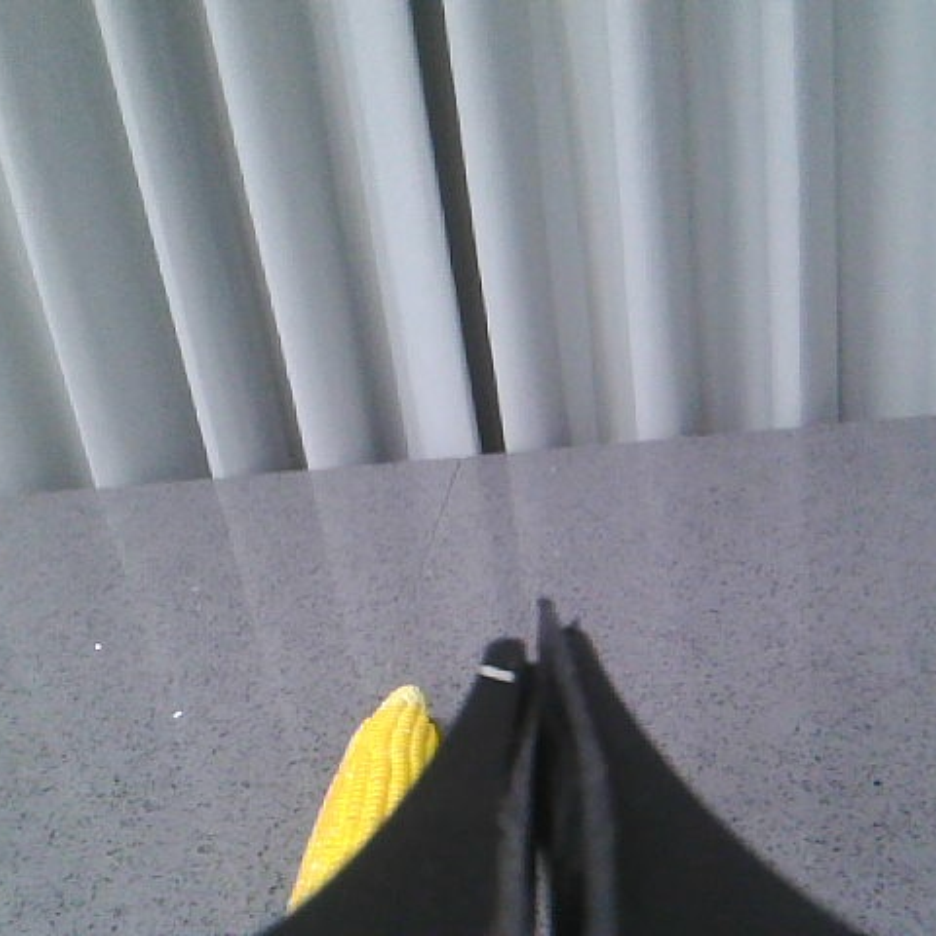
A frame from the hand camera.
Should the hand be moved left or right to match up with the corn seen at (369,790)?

left

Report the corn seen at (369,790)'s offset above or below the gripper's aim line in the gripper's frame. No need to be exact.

down by 0.19 m

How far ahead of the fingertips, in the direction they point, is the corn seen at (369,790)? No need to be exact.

0.21 m

